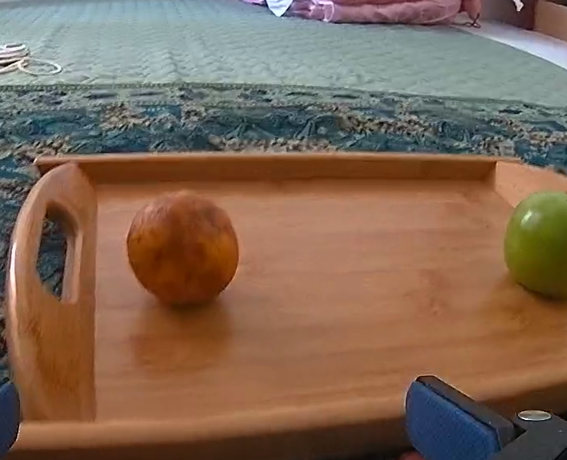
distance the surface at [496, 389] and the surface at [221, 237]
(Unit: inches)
Somewhere around 5.2in.
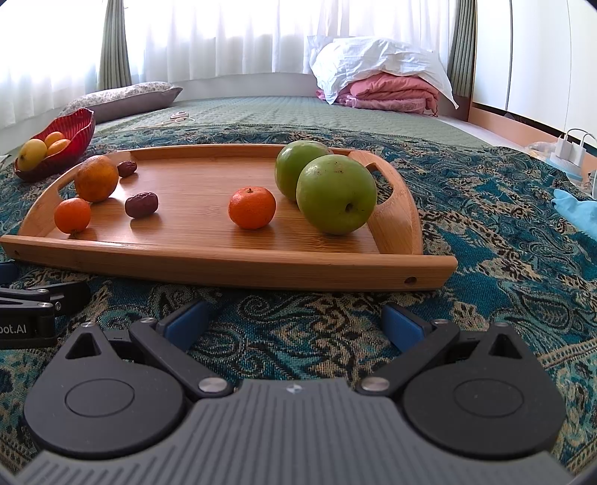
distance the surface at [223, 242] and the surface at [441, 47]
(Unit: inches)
Somewhere around 74.7in.
